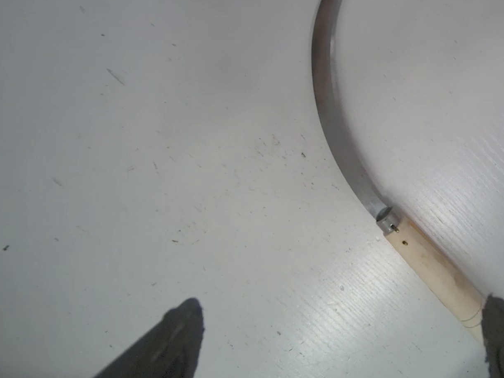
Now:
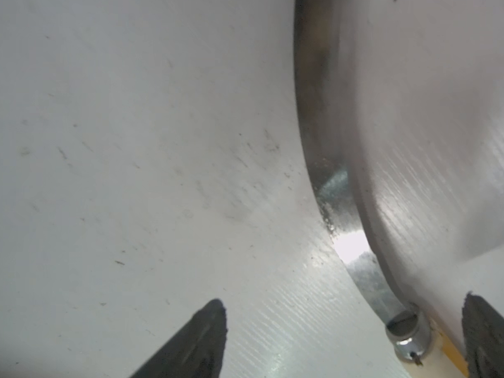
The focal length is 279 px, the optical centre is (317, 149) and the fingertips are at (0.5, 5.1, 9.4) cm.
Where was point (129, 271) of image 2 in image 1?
[181, 246]
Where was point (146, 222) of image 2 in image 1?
[197, 204]
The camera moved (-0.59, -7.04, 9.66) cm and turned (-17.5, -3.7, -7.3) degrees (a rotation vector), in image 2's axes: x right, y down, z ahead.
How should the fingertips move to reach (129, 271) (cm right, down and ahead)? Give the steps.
In image 1: (181, 246)
Lens distortion: small
With the camera's turn undone = (181, 246) rotated by (17.5, 3.7, 7.3) degrees = (203, 141)
Parallax in y = 141 - 271 = -130 px
Pixels from centre = 141 - 149 = -8 px
Depth = (focal length * move down - pixels from centre * move ahead) / parallax = (279 * (-7.04) - (-8) * 9.66) / (-130) = (-1964.16 - (-77.28)) / (-130) = -1886.88 / (-130) = 14.5 cm
Right of the camera: about -9.8 cm
Down from the camera: about 5.9 cm
Offset = (right, down, depth) - fingertips = (-9.8, 5.9, 14.5) - (0.5, 5.1, 9.4) = (-10.3, 0.8, 5.1) cm
Between the fingers? no
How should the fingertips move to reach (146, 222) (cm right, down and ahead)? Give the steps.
In image 1: (197, 204)
Lens distortion: small
With the camera's turn undone = (197, 204) rotated by (17.5, 3.7, 7.3) degrees = (218, 104)
Parallax in y = 104 - 222 = -118 px
Pixels from centre = 104 - 149 = -45 px
Depth = (focal length * move down - pixels from centre * move ahead) / parallax = (279 * (-7.04) - (-45) * 9.66) / (-118) = (-1964.16 - (-434.7)) / (-118) = -1529.46 / (-118) = 13.0 cm
Right of the camera: about -8.1 cm
Down from the camera: about 3.1 cm
Offset = (right, down, depth) - fingertips = (-8.1, 3.1, 13.0) - (0.5, 5.1, 9.4) = (-8.6, -2.0, 3.6) cm
Between the fingers? no
